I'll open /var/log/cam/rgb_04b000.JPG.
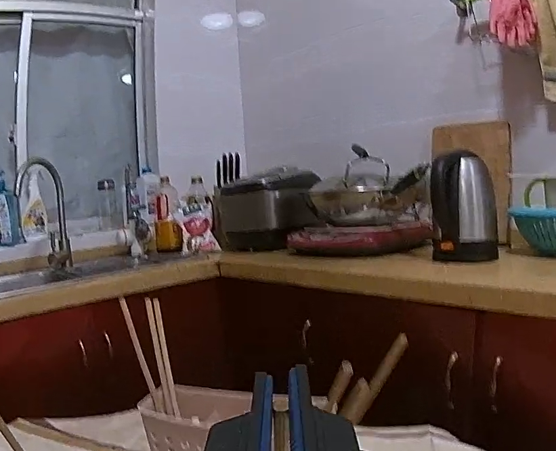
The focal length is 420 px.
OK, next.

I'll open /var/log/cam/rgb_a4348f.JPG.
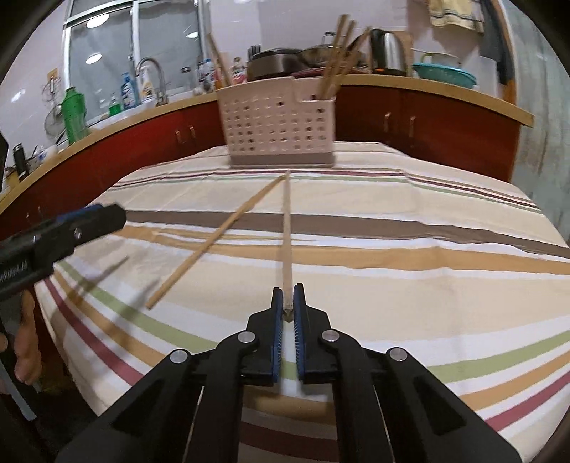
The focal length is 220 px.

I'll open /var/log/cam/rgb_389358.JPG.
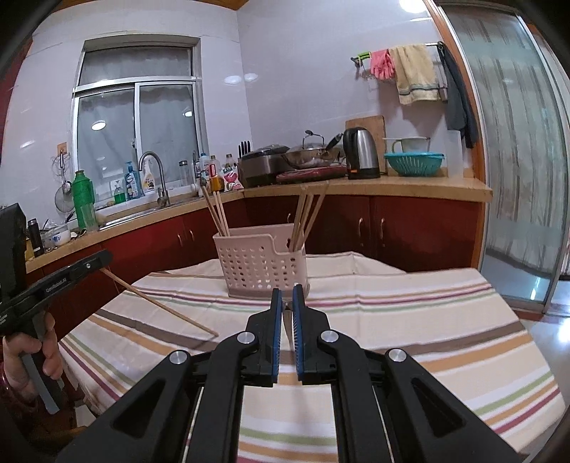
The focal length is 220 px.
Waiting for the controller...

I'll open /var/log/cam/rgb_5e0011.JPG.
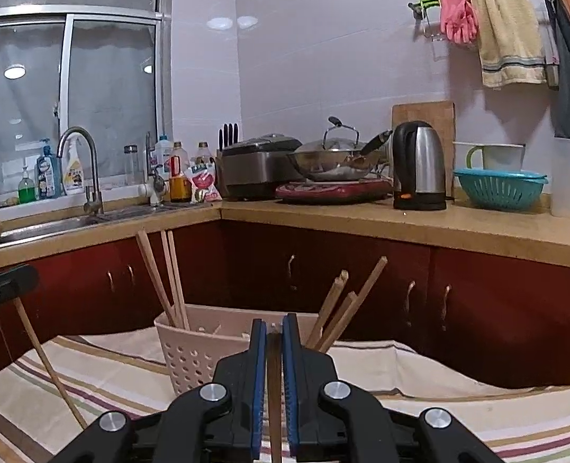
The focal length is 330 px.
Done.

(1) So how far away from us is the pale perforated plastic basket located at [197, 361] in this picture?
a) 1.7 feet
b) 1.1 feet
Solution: b
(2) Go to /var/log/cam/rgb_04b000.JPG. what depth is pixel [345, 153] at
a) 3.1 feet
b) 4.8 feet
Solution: b
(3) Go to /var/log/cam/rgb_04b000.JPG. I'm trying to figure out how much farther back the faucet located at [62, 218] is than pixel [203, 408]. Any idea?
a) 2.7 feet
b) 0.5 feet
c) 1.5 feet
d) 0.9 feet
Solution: a
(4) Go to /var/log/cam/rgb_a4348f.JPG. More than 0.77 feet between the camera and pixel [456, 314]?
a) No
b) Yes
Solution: a
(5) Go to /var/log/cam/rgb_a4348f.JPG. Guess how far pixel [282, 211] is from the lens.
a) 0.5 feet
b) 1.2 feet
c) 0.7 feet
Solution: c
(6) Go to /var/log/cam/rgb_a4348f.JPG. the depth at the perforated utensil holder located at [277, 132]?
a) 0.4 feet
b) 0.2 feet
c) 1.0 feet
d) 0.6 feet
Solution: c
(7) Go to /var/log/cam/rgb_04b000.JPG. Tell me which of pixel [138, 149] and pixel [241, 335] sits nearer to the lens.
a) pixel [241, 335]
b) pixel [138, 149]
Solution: a
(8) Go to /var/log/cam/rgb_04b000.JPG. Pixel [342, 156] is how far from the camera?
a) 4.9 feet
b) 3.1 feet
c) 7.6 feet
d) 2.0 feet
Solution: a
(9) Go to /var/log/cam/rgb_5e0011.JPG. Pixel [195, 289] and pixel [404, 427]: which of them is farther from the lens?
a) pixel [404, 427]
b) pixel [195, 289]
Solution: b
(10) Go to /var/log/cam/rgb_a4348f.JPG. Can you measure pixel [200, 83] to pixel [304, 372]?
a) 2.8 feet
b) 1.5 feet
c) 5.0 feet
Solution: c
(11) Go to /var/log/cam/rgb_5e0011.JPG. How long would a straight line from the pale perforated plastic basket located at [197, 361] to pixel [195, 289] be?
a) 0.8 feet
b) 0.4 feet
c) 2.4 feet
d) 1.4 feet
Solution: c
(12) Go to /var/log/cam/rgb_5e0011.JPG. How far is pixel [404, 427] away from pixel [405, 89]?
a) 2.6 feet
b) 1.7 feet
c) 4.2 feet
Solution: c
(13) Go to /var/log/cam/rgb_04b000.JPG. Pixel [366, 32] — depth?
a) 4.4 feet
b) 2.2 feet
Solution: a
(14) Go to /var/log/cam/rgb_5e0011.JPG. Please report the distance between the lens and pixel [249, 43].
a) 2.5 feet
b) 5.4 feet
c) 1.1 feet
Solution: b
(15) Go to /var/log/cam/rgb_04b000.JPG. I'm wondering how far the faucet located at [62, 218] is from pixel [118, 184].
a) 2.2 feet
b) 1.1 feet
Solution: b
